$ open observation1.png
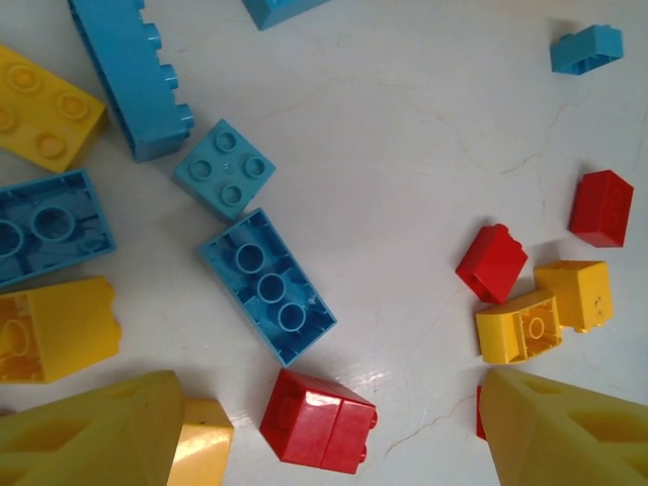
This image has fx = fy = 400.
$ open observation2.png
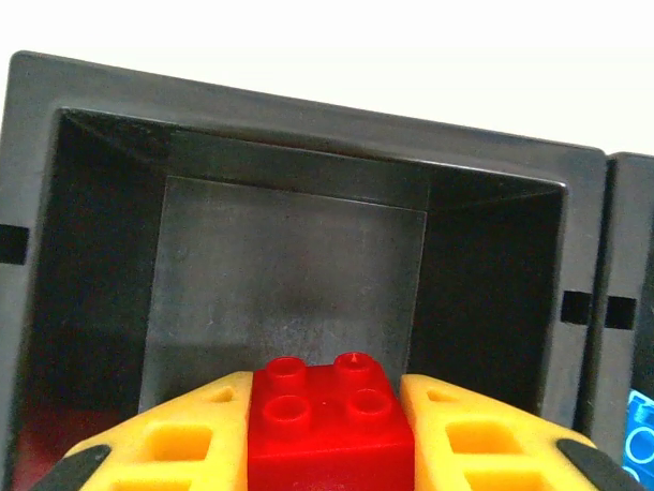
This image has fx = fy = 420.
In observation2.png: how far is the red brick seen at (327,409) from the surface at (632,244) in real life Roughly 7.4 centimetres.
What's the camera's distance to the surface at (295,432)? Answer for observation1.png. Roughly 16.5 centimetres.
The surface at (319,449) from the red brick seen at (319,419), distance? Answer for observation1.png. Roughly 1.3 centimetres.
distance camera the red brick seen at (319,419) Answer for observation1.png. Roughly 16.9 centimetres.
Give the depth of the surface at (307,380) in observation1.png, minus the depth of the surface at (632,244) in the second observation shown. 9.8 centimetres.
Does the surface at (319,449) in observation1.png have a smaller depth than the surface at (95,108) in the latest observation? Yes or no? No.
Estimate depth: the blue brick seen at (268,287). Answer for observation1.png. Roughly 17.9 centimetres.
